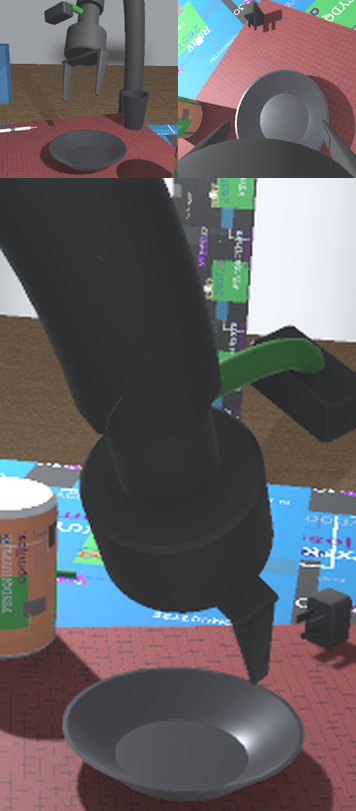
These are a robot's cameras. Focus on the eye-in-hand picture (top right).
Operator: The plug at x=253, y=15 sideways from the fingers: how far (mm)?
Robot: 49 mm to the left, roughly.
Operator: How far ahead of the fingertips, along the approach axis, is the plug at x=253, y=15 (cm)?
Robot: The plug at x=253, y=15 is 19.0 cm ahead.
